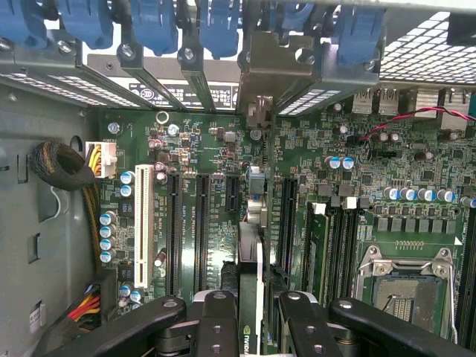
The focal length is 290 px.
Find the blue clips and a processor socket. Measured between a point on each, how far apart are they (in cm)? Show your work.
Blue clips: at (219, 22), depth ≈ 8.3 cm
Processor socket: at (406, 286), depth ≈ 22.2 cm
Gap in the image plane ≈ 18.4 cm
Depth gap = 22.2 - 8.3 = 13.9 cm
Distance = sqrt(gap in the image plane^2 + depth gap^2) = sqrt(18.4^2 + 13.9^2) = 23.1 cm
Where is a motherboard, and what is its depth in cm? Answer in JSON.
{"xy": [357, 186], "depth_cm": 21.4}
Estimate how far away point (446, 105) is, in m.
0.181
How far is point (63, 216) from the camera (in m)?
0.178
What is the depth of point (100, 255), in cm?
20.9
